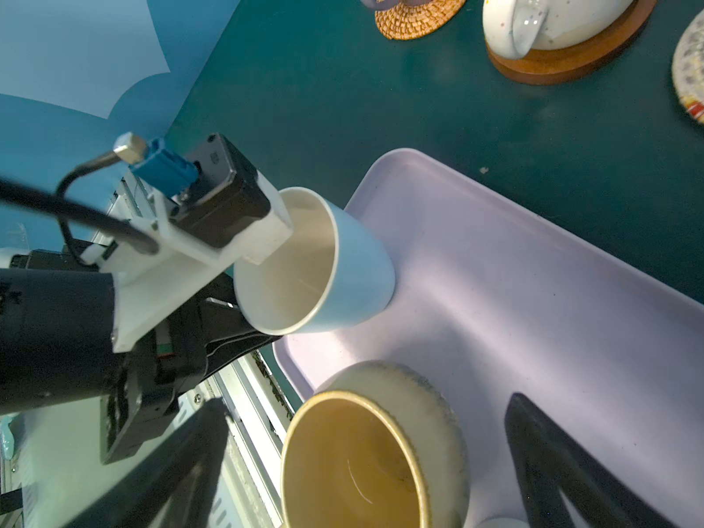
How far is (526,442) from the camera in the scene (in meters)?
0.084

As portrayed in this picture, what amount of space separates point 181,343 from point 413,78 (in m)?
0.279

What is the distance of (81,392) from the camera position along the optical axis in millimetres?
132

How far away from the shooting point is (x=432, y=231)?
9.49 inches

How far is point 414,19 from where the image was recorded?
28.0 cm

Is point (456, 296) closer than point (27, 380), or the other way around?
point (27, 380)

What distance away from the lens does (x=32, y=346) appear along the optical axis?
0.380 feet

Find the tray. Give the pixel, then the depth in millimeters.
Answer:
(575, 296), 187 millimeters

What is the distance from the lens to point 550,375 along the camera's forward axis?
0.189 meters

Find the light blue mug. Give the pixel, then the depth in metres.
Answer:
(355, 278), 0.180 metres

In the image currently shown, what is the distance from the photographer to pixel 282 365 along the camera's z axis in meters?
0.287

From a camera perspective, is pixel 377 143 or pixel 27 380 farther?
pixel 377 143

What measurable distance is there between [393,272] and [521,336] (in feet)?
0.330

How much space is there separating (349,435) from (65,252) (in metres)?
0.177

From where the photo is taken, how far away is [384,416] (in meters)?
0.147

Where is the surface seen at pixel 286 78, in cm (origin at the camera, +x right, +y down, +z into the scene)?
(-8.4, -22.4, 37.1)

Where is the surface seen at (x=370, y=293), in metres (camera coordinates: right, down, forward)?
(0.013, 0.018, 0.203)

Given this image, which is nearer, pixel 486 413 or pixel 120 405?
pixel 120 405

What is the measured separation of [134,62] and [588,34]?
1.943 ft
